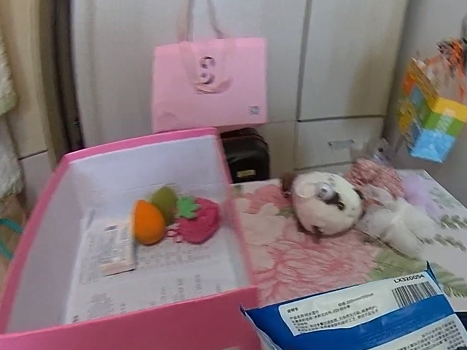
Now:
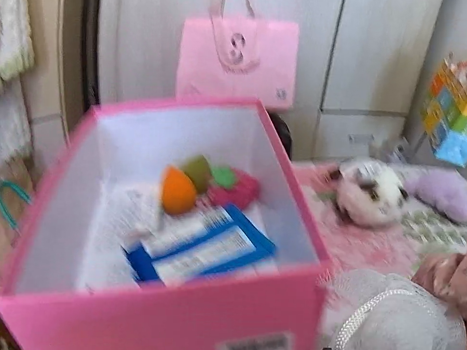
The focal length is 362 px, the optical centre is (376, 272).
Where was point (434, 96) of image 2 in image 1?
[407, 95]
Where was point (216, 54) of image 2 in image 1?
[188, 78]
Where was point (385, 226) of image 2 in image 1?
[344, 236]
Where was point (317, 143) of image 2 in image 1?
[297, 152]
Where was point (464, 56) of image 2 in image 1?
[431, 53]
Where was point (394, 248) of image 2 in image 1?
[352, 256]
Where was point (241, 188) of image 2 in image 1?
[201, 216]
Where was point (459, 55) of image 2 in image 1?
[425, 52]
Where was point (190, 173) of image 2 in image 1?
[159, 205]
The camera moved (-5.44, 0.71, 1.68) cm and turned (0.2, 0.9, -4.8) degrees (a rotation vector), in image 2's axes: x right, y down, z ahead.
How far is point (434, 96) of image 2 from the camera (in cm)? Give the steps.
Same point in image 1: (407, 95)
Lens distortion: too large to triangulate
Depth ≈ 97.2 cm
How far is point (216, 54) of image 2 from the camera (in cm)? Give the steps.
Same point in image 1: (188, 78)
Lens distortion: too large to triangulate
Depth ≈ 72.1 cm
